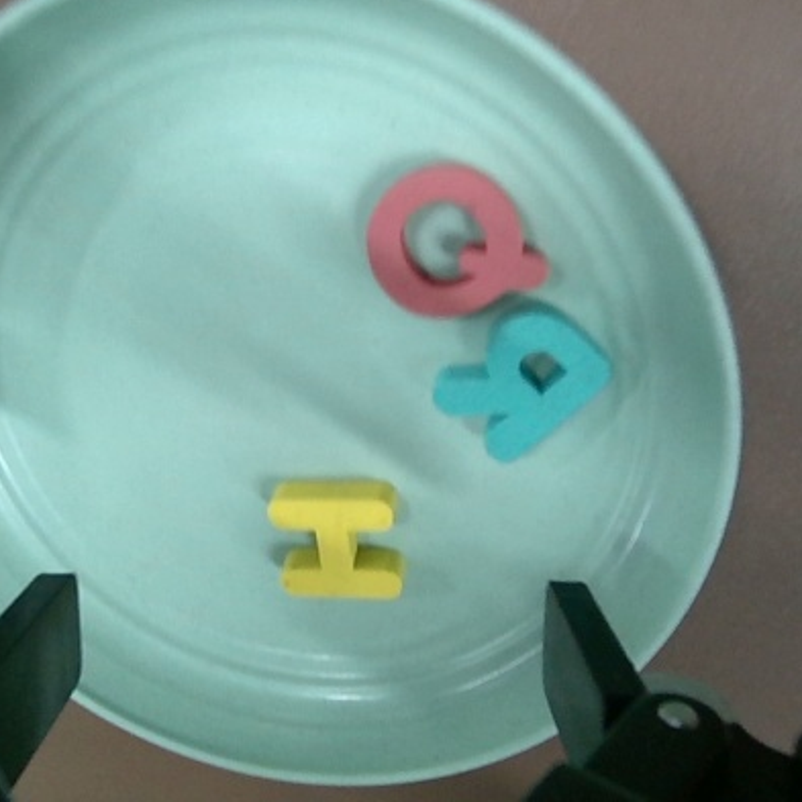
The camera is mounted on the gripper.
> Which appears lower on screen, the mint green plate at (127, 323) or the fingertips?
the fingertips
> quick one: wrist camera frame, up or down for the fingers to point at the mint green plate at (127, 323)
up
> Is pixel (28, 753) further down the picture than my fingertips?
yes
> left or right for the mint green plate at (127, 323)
left
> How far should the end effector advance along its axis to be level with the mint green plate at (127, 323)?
roughly 37mm
